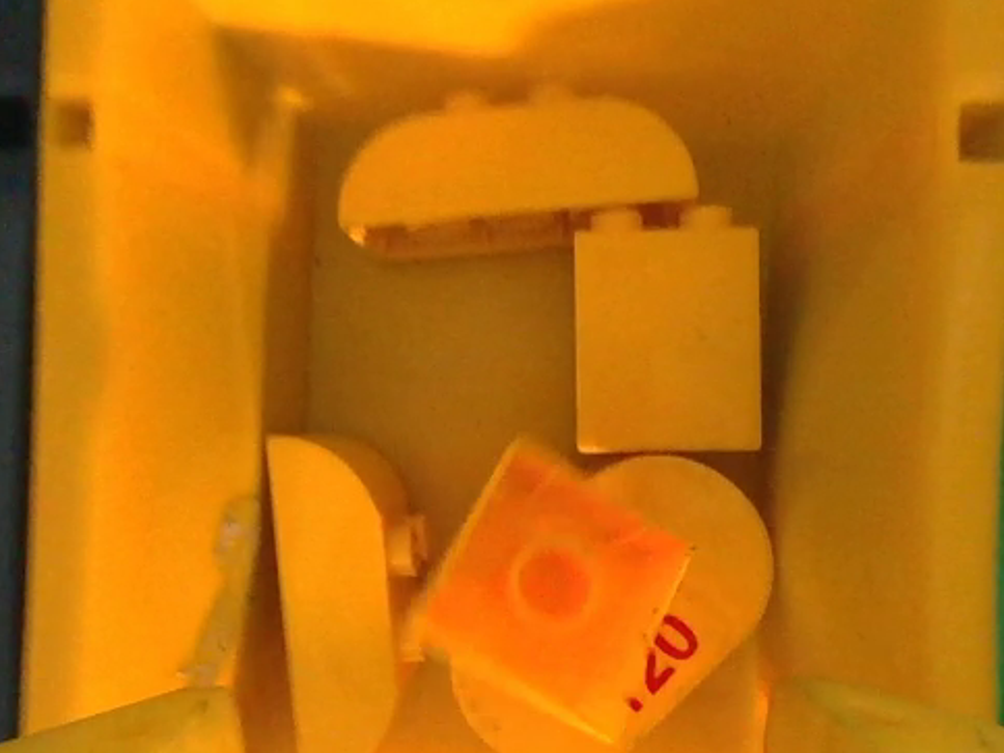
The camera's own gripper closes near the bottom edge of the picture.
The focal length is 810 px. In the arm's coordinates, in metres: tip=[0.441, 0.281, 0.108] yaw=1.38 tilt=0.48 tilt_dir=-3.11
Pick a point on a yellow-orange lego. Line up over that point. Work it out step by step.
Yellow-orange lego: pixel (556, 581)
Going straight down, the gripper lands at: (533, 636)
Error right in the image: about 0.005 m
Error up in the image: about 0.008 m
Image right, in the arm's axes = (cos(yaw), sin(yaw)) = (cos(1.38), sin(1.38)) = (0.190, 0.982)
Image up, in the arm's axes = (-sin(yaw), cos(yaw)) = (-0.982, 0.190)
Move = error right * image right + error up * image up = 0.005 * (0.190, 0.982) + 0.008 * (-0.982, 0.190) = (-0.007, 0.006) m
Target = tip + move = (0.441, 0.281) + (-0.007, 0.006) = (0.434, 0.287) m
Length of the move = sqrt((-0.007)^2 + 0.006^2) = 0.009 m
Lined up already (within 0.02 m)? 0.009 < 0.02, so yes
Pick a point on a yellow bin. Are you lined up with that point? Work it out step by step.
Yellow bin: pixel (832, 63)
Going straight down, the gripper lands at: (533, 636)
Error right in the image: about 0.047 m
Error up in the image: about 0.085 m
Image right, in the arm's axes = (cos(yaw), sin(yaw)) = (cos(1.38), sin(1.38)) = (0.190, 0.982)
Image up, in the arm's axes = (-sin(yaw), cos(yaw)) = (-0.982, 0.190)
Move = error right * image right + error up * image up = 0.047 * (0.190, 0.982) + 0.085 * (-0.982, 0.190) = (-0.075, 0.062) m
Target = tip + move = (0.441, 0.281) + (-0.075, 0.062) = (0.366, 0.343) m
Length of the move = sqrt((-0.075)^2 + 0.062^2) = 0.097 m
Lined up (within 0.02 m)? 0.097 >= 0.02, so no
